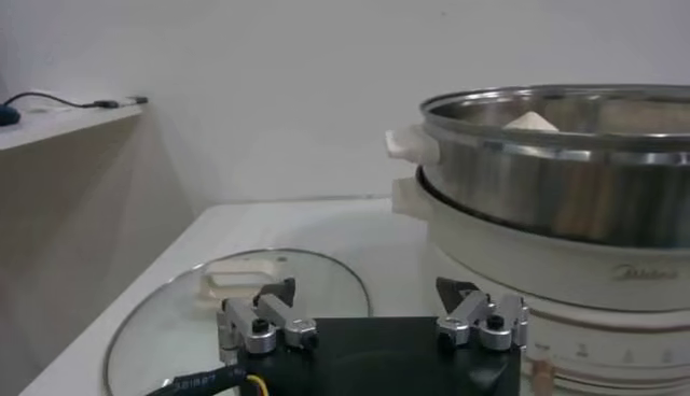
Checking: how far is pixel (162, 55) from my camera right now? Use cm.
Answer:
63.5
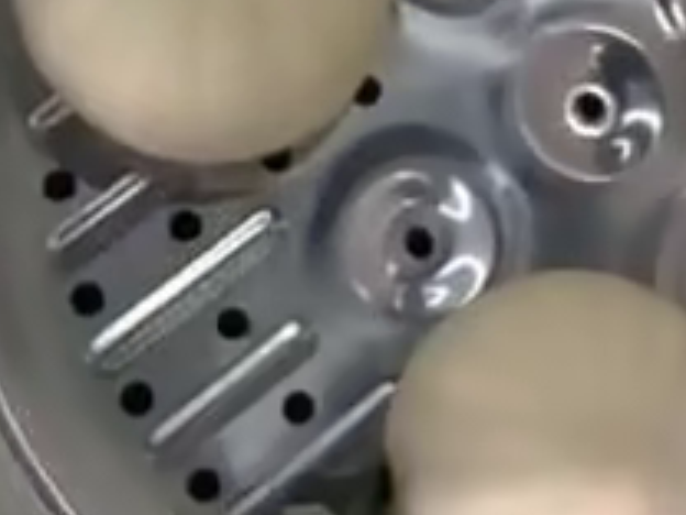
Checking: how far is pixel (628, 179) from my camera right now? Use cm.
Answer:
23.9
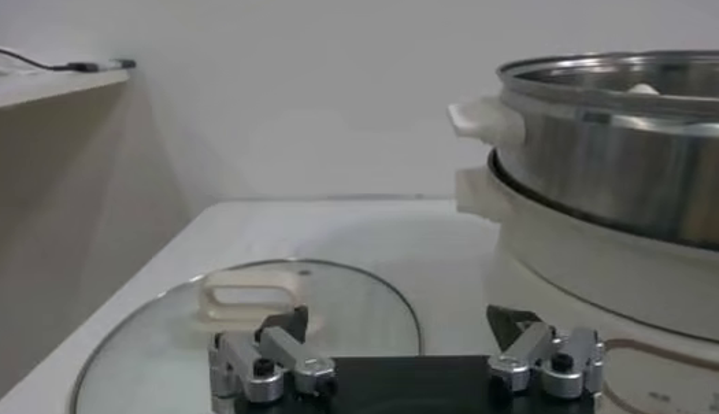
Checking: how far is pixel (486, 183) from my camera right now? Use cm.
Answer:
34.8
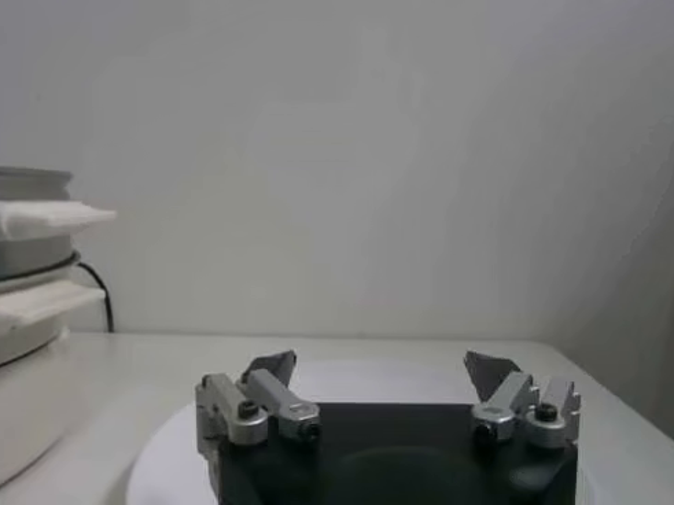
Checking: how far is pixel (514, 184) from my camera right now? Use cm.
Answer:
62.6
